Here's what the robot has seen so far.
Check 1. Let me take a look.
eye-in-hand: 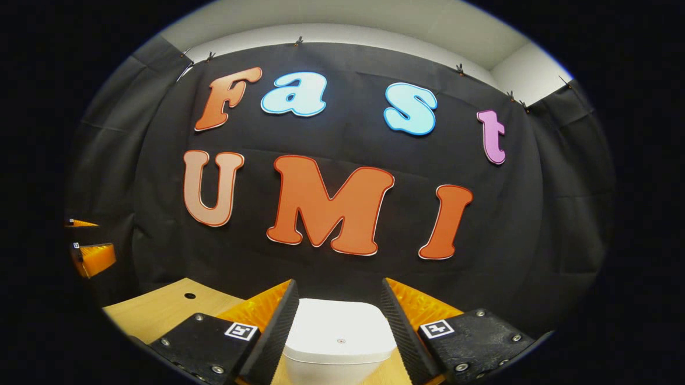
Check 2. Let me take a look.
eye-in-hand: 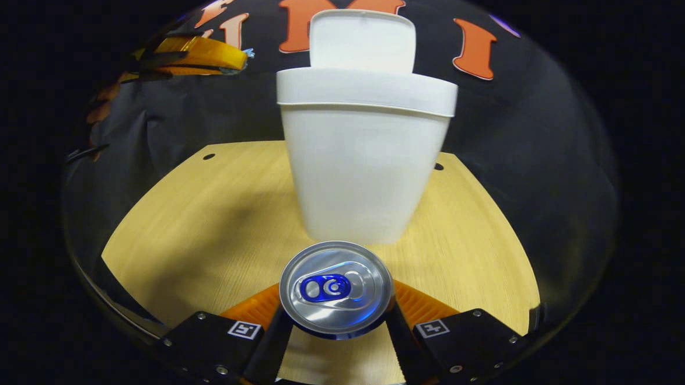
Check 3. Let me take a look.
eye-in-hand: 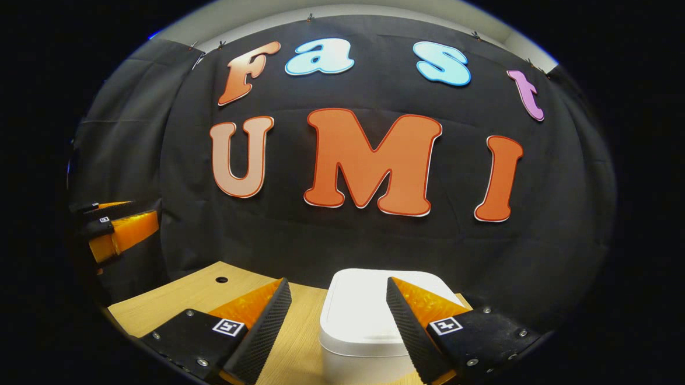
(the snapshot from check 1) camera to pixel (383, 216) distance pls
52.3cm

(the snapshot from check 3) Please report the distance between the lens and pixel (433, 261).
50.5cm

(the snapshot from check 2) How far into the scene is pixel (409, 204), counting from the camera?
22.8cm

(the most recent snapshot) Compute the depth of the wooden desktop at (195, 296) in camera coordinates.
40.5cm

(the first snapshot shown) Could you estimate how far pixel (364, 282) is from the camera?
53.1cm

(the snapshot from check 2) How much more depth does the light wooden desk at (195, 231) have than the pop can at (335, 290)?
16.5cm

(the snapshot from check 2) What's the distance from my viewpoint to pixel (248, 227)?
29.0cm

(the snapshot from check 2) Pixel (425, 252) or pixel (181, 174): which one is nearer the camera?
Pixel (425, 252)

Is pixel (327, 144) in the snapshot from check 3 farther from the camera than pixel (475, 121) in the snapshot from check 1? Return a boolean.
False

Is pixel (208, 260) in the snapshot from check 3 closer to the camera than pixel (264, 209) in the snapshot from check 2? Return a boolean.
False

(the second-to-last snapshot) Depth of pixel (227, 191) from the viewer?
37.0cm

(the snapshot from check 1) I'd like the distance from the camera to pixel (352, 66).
53.3cm

